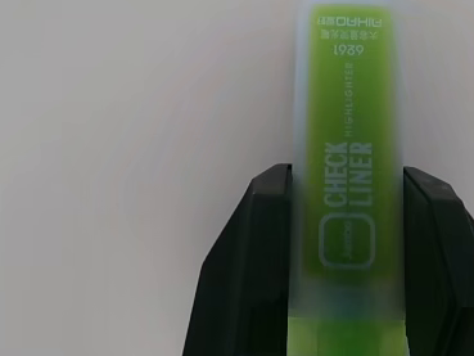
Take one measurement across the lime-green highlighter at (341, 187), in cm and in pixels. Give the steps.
Actual size ≈ 2.2 cm
Edge pixels: (293, 187), (401, 187)
Size in the image = 401 - 293 = 108 px
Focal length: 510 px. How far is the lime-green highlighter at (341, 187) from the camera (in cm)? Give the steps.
Distance = focal length · actual size / size in the image = 510 · 2.2 / 108 = 10.4 cm
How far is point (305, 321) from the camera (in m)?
0.097
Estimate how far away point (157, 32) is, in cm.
17.1
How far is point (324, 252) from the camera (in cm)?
10.0
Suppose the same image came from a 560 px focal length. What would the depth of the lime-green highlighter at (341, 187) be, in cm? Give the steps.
Distance = focal length · actual size / size in the image = 560 · 2.2 / 108 = 11.4 cm
